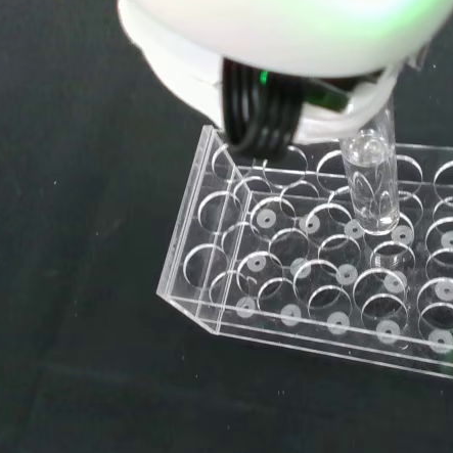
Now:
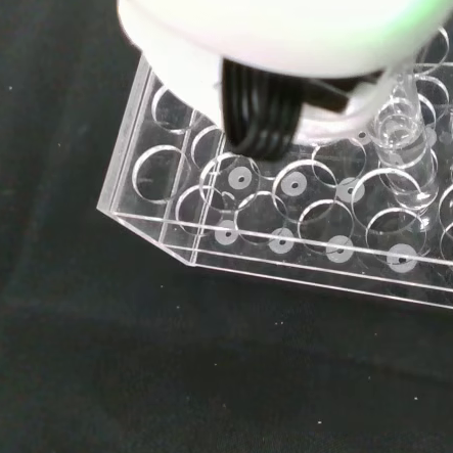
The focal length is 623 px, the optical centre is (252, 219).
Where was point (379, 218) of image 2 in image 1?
[371, 302]
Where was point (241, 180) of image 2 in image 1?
[257, 263]
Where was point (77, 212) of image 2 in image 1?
[113, 289]
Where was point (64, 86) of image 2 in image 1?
[103, 183]
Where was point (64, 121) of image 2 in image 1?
[103, 212]
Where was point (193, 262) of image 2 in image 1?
[217, 331]
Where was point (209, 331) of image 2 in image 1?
[228, 393]
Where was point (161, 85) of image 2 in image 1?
[203, 196]
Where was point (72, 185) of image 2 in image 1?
[109, 267]
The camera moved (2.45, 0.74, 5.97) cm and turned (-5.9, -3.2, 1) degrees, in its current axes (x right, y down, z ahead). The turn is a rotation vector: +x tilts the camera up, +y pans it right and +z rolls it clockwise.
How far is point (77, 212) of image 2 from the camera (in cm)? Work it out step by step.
Match in image 1: (113, 289)
Lens distortion: small
Without the rotation = (113, 289) rotated by (5.9, 3.2, -1) degrees = (151, 226)
Shift in x = 151 − 77 = 74 px
Pixels from centre = 151 − 252 = -101 px
Depth = (focal length × move right − pixels from centre × move ahead) ÷ shift = (623 × 2.45 − (-101) × 5.97) ÷ 74 = (1526.35 − (-602.97)) ÷ 74 = 2129.32 ÷ 74 = 28.8 cm
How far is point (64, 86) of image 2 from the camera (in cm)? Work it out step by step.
Match in image 1: (103, 183)
Lens distortion: small
Without the rotation = (103, 183) rotated by (5.9, 3.2, -1) degrees = (137, 121)
Shift in x = 137 − 64 = 73 px
Pixels from centre = 137 − 252 = -115 px
Depth = (focal length × move right − pixels from centre × move ahead) ÷ shift = (623 × 2.45 − (-115) × 5.97) ÷ 73 = (1526.35 − (-686.55)) ÷ 73 = 2212.9 ÷ 73 = 30.3 cm
